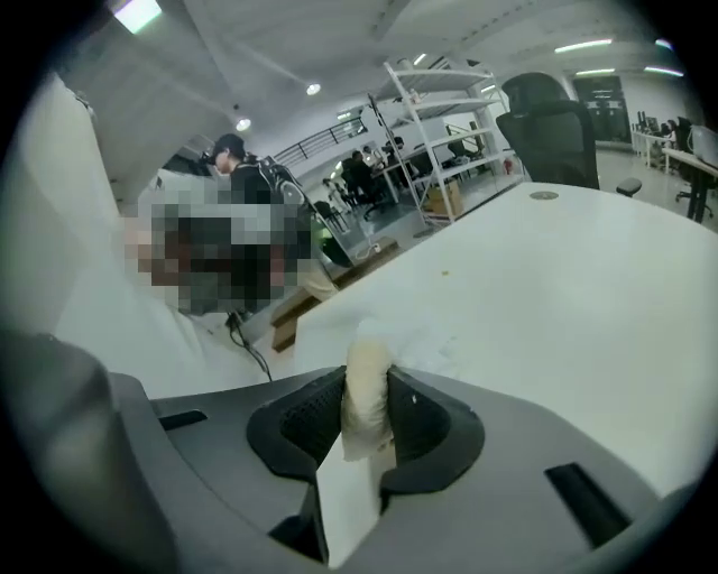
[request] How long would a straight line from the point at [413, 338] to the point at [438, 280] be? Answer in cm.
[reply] approx. 8.2 centimeters
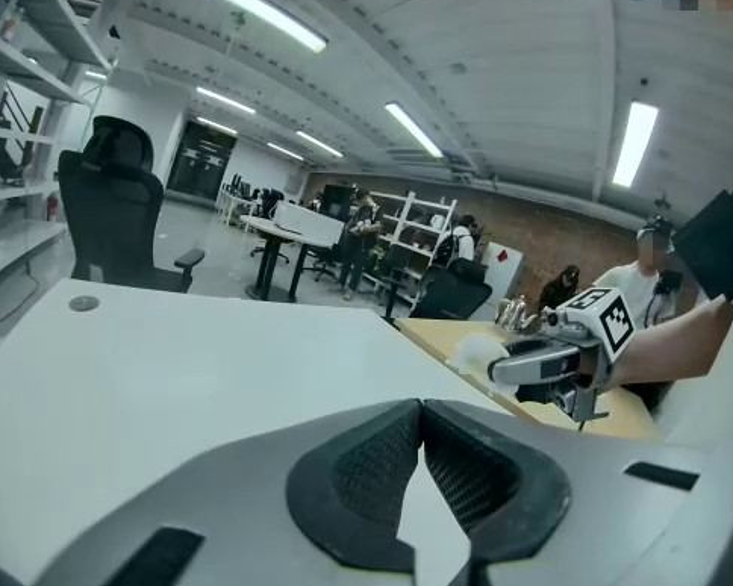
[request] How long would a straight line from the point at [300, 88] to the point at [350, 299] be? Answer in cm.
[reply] approx. 341.4 centimeters
